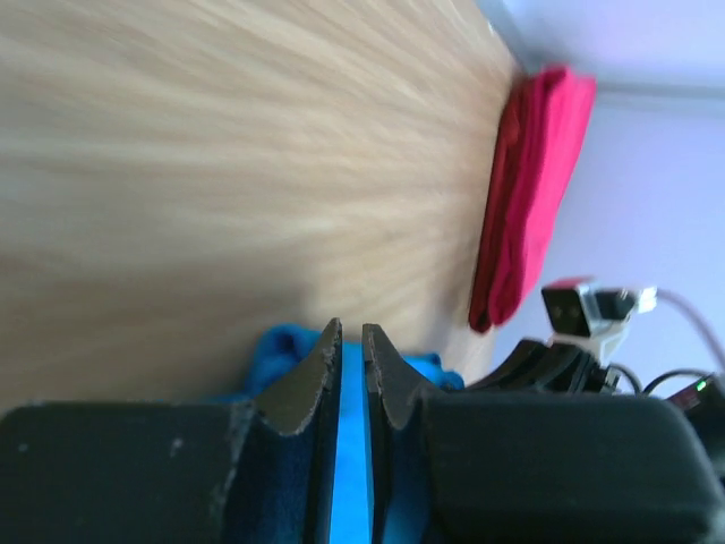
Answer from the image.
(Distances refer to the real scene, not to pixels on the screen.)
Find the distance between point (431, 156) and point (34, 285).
19 centimeters.
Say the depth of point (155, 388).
10 centimeters.
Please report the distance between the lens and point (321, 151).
14 centimeters.
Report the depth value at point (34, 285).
8 centimeters.
